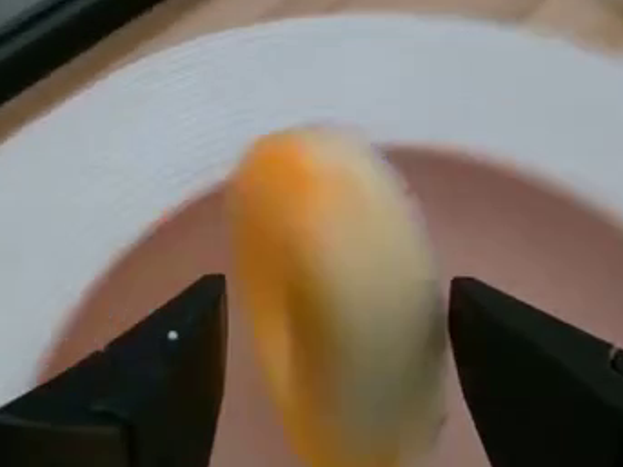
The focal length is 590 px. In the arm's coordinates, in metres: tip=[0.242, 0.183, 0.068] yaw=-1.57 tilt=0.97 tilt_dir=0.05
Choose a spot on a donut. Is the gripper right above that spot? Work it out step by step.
Donut: pixel (338, 309)
Where the gripper would land: (342, 308)
Error right in the image ≈ -0.001 m
Error up in the image ≈ -0.004 m
Image right, in the arm's axes = (cos(yaw), sin(yaw)) = (cos(-1.57), sin(-1.57)) = (0.001, -1.000)
Image up, in the arm's axes = (-sin(yaw), cos(yaw)) = (1.000, 0.001)
Move = error right · image right + error up · image up = -0.001 · (0.001, -1.000) + (-0.004) · (1.000, 0.001) = (-0.004, 0.001) m
Target = tip + move = (0.242, 0.183) + (-0.004, 0.001) = (0.238, 0.184) m
Distance to move = √((-0.004)² + 0.001²) = 0.004 m
Lined up (within 0.02 m)? 0.004 < 0.02, so yes
